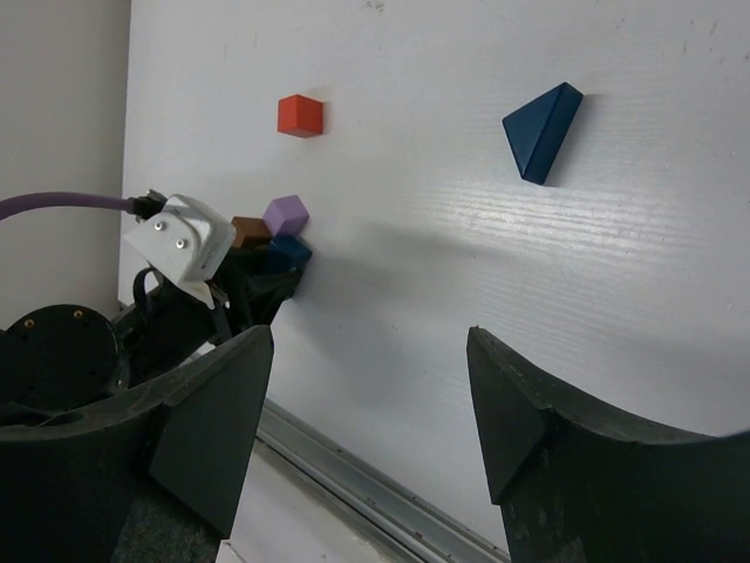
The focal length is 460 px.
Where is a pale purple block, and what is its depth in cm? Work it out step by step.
Pixel: (285, 217)
Opposite edges: (268, 227), (304, 206)
Apparent size = √((304 − 268)² + (227 − 206)²) = 42 px
True size ≈ 3.9 cm
Depth = focal length × true size ÷ apparent size = 460 × 3.9 ÷ 42 = 42.7 cm
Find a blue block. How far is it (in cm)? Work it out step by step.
Pixel: (537, 128)
Opposite edges: (509, 115), (562, 139)
Apparent size = √((562 − 509)² + (139 − 115)²) = 58 px
True size ≈ 3.6 cm
Depth = focal length × true size ÷ apparent size = 460 × 3.6 ÷ 58 = 28.6 cm
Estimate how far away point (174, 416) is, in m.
0.082
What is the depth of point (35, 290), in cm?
74.5
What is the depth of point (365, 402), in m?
0.399
